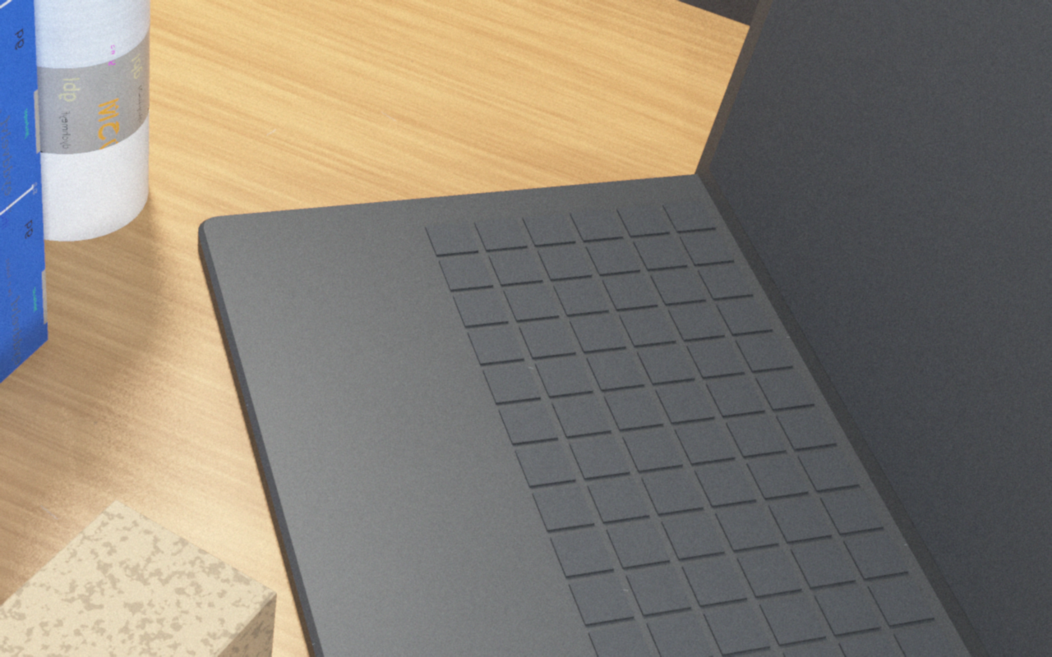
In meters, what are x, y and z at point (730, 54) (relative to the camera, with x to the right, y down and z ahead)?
(0.090, -0.120, 0.835)

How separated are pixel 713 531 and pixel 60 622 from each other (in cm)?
22.0

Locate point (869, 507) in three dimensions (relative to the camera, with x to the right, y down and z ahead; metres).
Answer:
(0.114, 0.059, 0.628)

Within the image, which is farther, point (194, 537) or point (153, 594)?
point (194, 537)

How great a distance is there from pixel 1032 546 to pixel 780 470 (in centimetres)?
10.1

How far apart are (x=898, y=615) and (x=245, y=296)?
24.6 centimetres

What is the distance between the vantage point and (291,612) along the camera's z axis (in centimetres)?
58.0

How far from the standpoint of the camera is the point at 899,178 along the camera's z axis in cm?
61.7

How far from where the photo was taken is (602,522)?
23.93 inches

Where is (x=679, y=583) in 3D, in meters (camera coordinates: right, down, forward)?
(0.048, 0.080, 0.593)

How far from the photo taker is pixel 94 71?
0.641 meters

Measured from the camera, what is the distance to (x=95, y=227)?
2.255 ft

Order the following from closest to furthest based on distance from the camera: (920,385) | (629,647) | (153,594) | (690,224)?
(153,594) < (629,647) < (920,385) < (690,224)

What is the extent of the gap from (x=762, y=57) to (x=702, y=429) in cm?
14.7

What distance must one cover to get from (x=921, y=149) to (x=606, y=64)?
23.7 cm

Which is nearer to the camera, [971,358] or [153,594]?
[153,594]

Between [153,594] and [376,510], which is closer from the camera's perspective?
[153,594]

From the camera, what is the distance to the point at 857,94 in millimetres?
639

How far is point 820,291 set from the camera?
0.664 meters

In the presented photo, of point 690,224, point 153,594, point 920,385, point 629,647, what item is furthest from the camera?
point 690,224

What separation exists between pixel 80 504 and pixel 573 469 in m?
0.158

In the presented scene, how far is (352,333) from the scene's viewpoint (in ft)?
2.151

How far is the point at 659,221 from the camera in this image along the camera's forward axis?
722 mm
